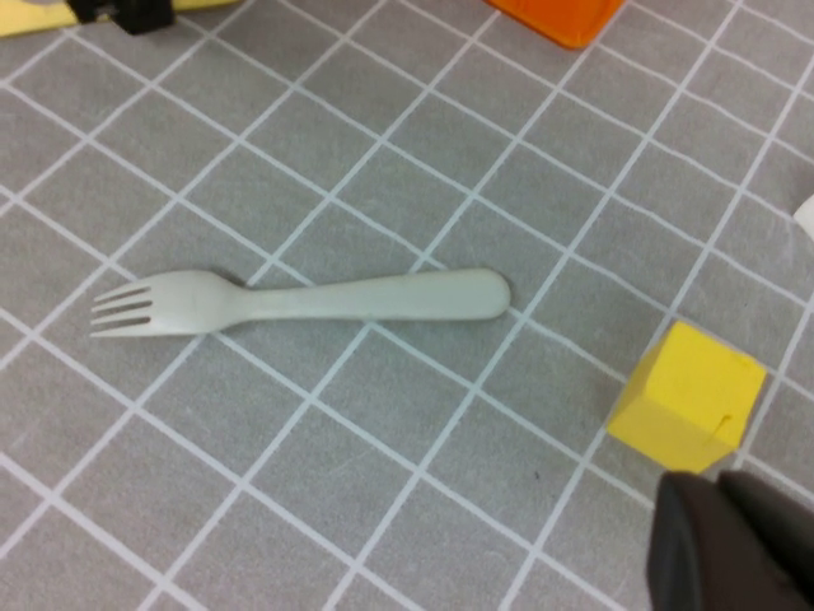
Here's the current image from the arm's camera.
Is the yellow cube located at [691, 393] more than 0.03m wide, edge to edge? -> Yes.
Guess how far the yellow cube located at [691, 393] is from the lens. I need it in m. A rough figure will do. -> 0.26m.
depth from camera for the handle located at [467, 293]
I need it in m. A rough figure will do. -> 0.30m.
